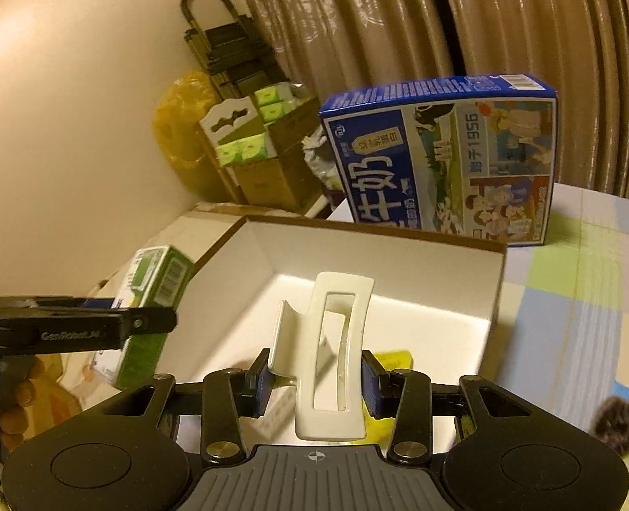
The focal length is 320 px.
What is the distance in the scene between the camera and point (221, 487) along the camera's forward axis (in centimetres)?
4.3

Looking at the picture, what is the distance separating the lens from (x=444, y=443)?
0.23 metres

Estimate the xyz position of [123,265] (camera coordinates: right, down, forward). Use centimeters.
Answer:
(-99.6, 3.4, 145.2)

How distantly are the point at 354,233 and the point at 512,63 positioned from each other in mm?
1274

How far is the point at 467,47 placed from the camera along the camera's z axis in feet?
3.37

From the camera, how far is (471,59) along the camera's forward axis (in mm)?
1050

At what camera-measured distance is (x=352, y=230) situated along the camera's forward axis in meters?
0.35

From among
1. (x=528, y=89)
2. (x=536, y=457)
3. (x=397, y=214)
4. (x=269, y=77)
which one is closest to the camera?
(x=536, y=457)

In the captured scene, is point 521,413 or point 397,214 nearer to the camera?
point 521,413

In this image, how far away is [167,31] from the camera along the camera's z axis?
1.26 metres

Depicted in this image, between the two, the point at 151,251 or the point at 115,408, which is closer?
the point at 115,408

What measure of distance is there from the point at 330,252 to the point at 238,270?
141 mm

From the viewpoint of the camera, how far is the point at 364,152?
363 millimetres

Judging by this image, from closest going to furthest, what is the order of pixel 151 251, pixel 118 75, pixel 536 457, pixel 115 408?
1. pixel 536 457
2. pixel 115 408
3. pixel 151 251
4. pixel 118 75

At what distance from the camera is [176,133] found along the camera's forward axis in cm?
132.9

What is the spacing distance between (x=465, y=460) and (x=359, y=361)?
0.08 metres

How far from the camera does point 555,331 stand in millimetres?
281

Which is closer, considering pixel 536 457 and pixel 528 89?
pixel 536 457

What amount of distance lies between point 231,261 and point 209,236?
96.2 cm

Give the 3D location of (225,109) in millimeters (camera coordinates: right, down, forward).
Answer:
(-419, -697, 1361)

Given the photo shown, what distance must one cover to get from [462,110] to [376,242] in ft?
0.59

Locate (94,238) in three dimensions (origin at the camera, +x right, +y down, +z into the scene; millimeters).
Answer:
(-1082, -103, 1301)

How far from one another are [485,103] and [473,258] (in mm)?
171
